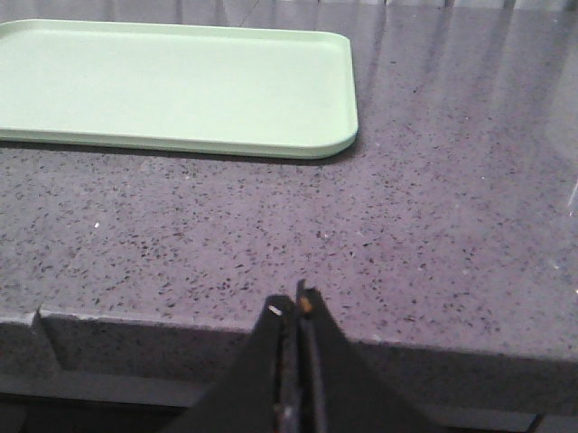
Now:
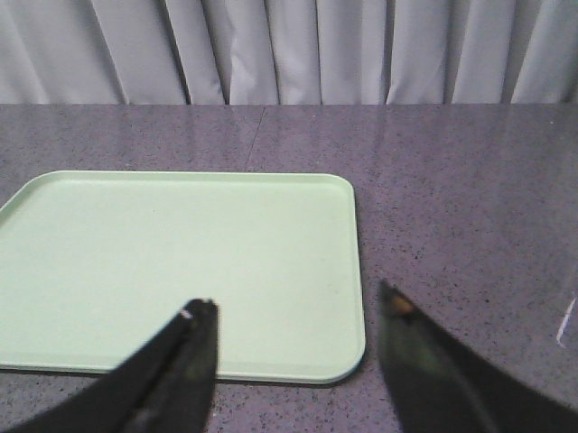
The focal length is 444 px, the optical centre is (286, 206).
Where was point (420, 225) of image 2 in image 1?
[419, 73]
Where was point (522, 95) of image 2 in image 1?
[525, 4]
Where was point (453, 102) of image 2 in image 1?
[455, 6]
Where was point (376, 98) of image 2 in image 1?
[375, 0]
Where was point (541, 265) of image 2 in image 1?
[547, 100]
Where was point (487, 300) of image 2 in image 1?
[490, 118]
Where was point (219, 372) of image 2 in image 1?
[195, 146]
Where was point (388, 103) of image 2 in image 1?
[388, 3]
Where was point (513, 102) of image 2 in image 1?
[516, 8]
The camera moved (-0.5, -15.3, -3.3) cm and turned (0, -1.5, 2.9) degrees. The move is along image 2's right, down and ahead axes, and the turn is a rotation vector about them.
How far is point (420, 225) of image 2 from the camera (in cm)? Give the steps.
In image 1: (419, 73)
Lens distortion: small
With the camera's turn undone = (419, 73) rotated by (0, 1.5, -2.9) degrees = (425, 65)
Disparity in y = 65 - 225 = -160 px
Pixels from centre = 65 - 206 = -141 px
Depth = (focal length · move down - pixels from centre · move ahead) / disparity = (444 · (-15.3) - (-141) · (-3.3)) / (-160) = (-6793.2 - 465.3) / (-160) = -7258.5 / (-160) = 45.4 cm
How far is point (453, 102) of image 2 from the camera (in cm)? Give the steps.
In image 1: (455, 6)
Lens distortion: small
With the camera's turn undone = (455, 6) rotated by (0, 1.5, -2.9) degrees = (458, -5)
Disparity in y = -5 - 102 = -107 px
Pixels from centre = -5 - 206 = -211 px
Depth = (focal length · move down - pixels from centre · move ahead) / disparity = (444 · (-15.3) - (-211) · (-3.3)) / (-107) = (-6793.2 - 696.3) / (-107) = -7489.5 / (-107) = 70.0 cm
